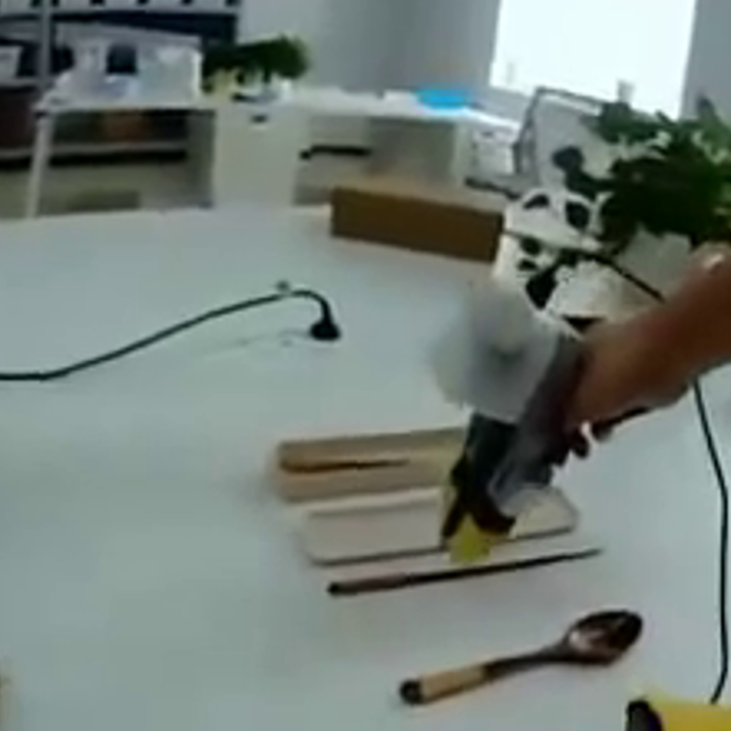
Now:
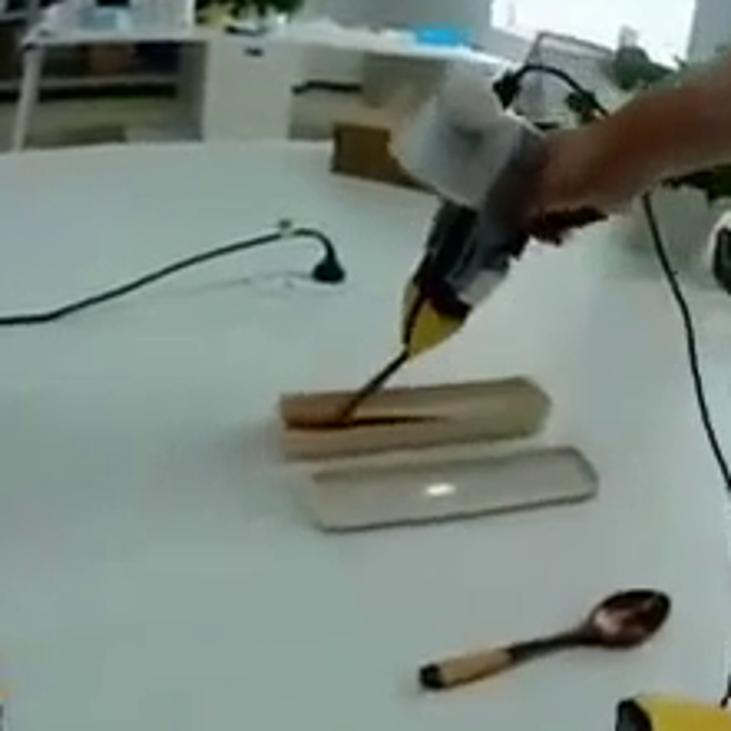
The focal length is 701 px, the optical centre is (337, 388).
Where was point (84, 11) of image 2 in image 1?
[94, 78]
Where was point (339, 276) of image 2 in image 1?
[334, 334]
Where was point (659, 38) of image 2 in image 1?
[653, 92]
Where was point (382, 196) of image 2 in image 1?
[378, 258]
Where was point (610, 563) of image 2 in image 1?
[586, 587]
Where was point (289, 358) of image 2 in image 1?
[286, 411]
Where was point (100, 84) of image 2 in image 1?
[111, 150]
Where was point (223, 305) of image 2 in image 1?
[225, 362]
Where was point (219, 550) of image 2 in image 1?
[217, 580]
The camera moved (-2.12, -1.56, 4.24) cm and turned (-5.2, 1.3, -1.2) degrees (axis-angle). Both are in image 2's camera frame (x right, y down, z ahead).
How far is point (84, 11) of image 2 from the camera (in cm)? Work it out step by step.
In image 1: (94, 78)
Lens distortion: too large to triangulate
Estimated depth ≈ 303.6 cm
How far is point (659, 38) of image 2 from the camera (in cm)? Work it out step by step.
In image 1: (653, 92)
Lens distortion: too large to triangulate
Estimated depth ≈ 303.5 cm
